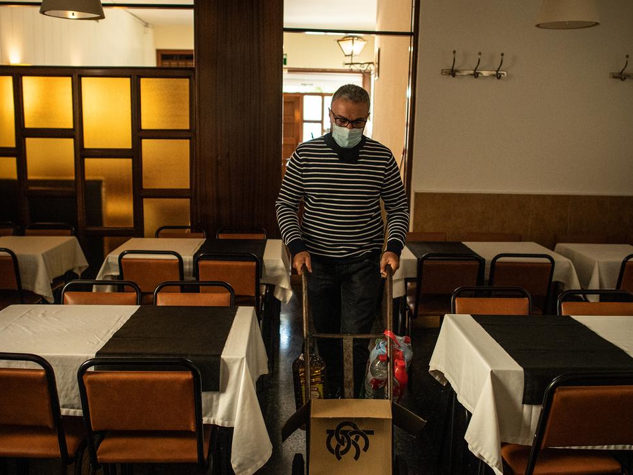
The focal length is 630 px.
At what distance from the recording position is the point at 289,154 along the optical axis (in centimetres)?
1059

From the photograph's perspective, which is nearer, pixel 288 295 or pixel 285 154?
pixel 288 295

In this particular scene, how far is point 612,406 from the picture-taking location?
195 centimetres

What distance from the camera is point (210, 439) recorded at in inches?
89.7

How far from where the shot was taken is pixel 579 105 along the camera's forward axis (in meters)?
5.78

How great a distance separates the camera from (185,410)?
204 centimetres

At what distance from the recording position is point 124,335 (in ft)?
7.92

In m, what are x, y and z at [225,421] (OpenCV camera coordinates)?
(-0.33, 0.66, 2.23)

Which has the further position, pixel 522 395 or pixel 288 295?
pixel 288 295

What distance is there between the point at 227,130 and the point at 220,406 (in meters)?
3.94

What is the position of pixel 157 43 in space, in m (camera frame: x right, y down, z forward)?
(-1.58, -1.93, 6.24)

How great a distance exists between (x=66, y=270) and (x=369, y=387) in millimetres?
2760

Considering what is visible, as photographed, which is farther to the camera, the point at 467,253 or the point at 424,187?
the point at 424,187

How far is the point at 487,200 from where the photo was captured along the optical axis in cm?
586

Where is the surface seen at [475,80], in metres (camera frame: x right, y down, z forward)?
(1.45, -1.43, 5.69)

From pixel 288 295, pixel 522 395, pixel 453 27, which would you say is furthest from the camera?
pixel 453 27

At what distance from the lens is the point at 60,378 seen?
2.25m

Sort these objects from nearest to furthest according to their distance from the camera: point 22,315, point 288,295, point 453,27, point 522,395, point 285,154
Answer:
point 522,395 < point 22,315 < point 288,295 < point 453,27 < point 285,154

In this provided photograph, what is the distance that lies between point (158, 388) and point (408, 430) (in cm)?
89

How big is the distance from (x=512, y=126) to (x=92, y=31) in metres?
4.04

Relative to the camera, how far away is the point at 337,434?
2.15 metres

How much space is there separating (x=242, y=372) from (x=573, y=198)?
15.3 feet

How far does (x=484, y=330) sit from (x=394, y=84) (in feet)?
14.9
